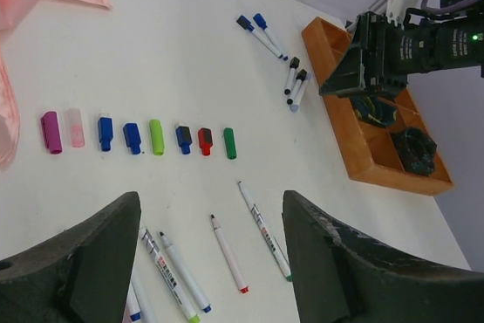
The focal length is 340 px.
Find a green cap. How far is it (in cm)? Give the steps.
Position in the image: (156, 135)
Opposite edges: (154, 118), (159, 155)
Size in pixels = √((159 - 154)² + (155 - 118)²) = 37 px
Real size ≈ 4.4 cm
Depth = focal length · real size / size in pixels = 340 · 4.4 / 37 = 40.4 cm
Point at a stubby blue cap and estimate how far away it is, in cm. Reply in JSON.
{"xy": [257, 17], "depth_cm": 63.5}
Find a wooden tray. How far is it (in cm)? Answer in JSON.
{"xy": [370, 154], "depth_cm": 53.6}
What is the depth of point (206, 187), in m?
0.392
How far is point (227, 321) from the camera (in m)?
0.329
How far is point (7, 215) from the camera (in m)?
0.271
